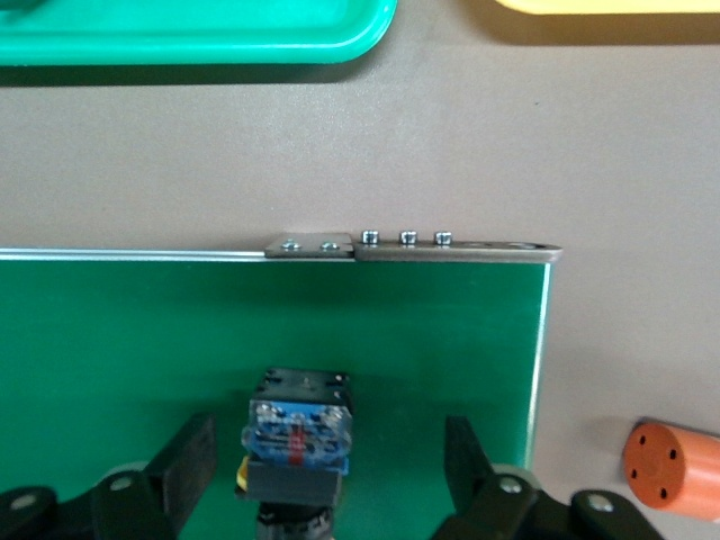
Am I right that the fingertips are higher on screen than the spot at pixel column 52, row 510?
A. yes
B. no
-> A
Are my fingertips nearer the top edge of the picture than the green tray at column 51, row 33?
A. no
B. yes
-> A
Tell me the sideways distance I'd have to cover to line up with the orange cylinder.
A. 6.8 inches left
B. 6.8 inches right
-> B
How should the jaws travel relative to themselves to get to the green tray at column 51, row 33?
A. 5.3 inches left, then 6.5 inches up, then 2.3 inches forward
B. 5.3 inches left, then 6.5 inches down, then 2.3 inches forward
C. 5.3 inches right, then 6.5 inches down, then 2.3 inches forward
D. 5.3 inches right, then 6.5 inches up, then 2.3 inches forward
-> A
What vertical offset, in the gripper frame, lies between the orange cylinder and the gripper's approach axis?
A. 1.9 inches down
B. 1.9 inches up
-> A
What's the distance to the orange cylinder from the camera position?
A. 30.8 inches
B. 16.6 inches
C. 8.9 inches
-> C
